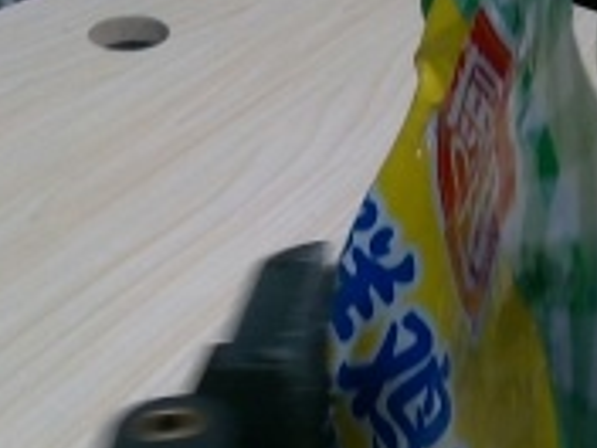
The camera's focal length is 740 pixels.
The direct distance between the pouch at pixel (x=479, y=344) and the spot at (x=140, y=337) works out to 23.1 cm.
The direct distance between the spot at (x=8, y=358) and the spot at (x=86, y=147) works out to 13.8 cm.
The direct distance between the spot at (x=106, y=266) and the spot at (x=303, y=354) works out to 26.3 cm.
The direct distance between the spot at (x=486, y=344) and the spot at (x=340, y=103) works out to 36.0 cm.
The pouch at pixel (x=479, y=344) lies at roughly 8.3 cm from the camera.
The estimated depth of the spot at (x=303, y=354) from the camera is 7.7 cm.
Seen from the camera, the spot at (x=8, y=358) lies at a depth of 28.8 cm.
